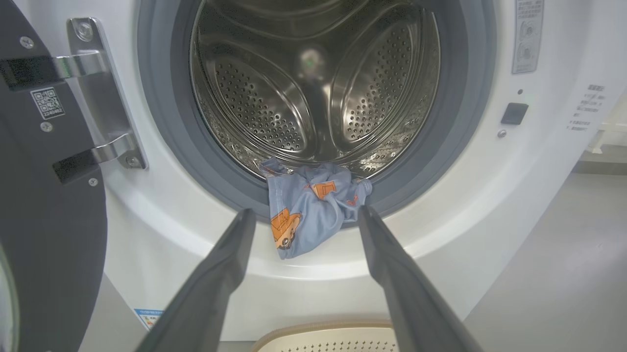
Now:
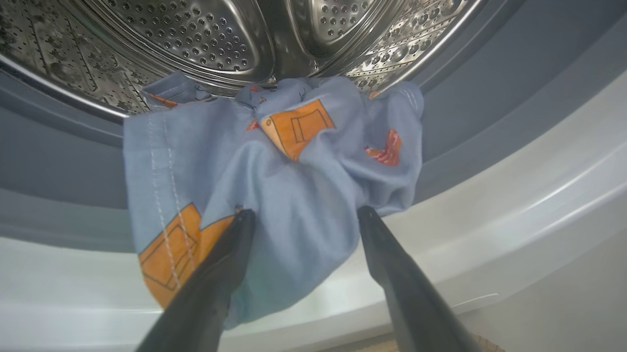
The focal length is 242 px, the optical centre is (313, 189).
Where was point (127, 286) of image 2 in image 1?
hidden
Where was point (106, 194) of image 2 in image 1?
[262, 196]
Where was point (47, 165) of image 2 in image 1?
[247, 184]
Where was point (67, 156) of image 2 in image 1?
[250, 182]
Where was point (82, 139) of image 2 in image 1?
[251, 177]
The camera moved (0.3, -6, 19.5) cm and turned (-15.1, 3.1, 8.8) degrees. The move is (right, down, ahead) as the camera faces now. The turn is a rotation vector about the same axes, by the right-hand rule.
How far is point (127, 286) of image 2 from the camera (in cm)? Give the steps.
Match in image 1: hidden, so can't triangulate
Depth by eye ≈ 13.2 cm
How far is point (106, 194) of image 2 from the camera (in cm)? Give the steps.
Match in image 1: (262, 196)
Lens distortion: too large to triangulate
Depth by eye ≈ 9.8 cm
